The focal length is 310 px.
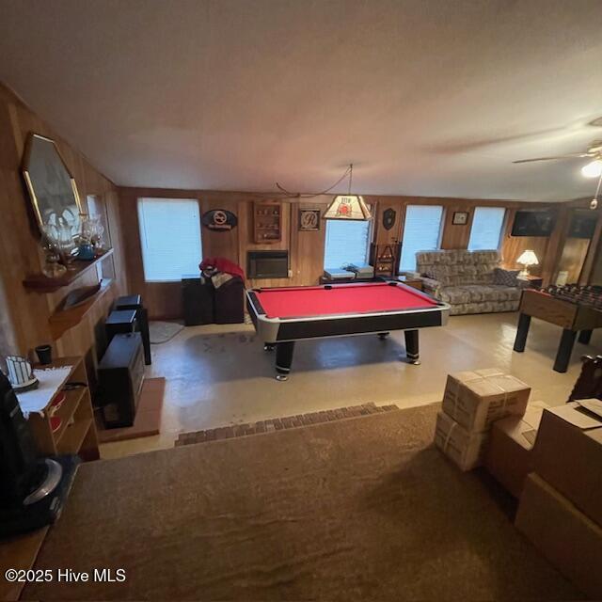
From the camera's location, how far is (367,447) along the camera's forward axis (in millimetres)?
2043

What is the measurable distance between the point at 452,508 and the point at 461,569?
1.01 ft

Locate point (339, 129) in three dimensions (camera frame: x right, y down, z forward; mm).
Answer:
(339, -1526, 2711)

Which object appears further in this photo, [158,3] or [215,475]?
[215,475]

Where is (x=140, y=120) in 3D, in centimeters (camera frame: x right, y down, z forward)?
(-123, -138, 234)

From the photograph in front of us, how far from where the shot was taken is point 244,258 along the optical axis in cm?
540

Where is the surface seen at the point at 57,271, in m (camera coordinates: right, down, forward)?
(-1.56, -0.19, 1.96)

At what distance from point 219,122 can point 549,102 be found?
8.64 ft

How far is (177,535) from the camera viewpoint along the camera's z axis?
144cm

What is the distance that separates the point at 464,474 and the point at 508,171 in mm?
4408

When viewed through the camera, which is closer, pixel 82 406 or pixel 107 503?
pixel 107 503

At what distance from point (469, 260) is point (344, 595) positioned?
21.2 ft

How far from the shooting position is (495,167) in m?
4.21

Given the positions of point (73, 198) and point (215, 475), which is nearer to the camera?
point (215, 475)

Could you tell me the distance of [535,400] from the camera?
10.2ft

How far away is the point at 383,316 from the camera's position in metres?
3.27

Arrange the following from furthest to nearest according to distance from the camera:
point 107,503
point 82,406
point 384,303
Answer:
point 384,303, point 82,406, point 107,503

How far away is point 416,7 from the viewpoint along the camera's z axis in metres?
1.41

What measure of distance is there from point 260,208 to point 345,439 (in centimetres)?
415

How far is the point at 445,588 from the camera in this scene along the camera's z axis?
1254 millimetres

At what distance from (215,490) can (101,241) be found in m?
2.51

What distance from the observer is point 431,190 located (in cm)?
545

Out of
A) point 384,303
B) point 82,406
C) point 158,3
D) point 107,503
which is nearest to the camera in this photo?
point 158,3
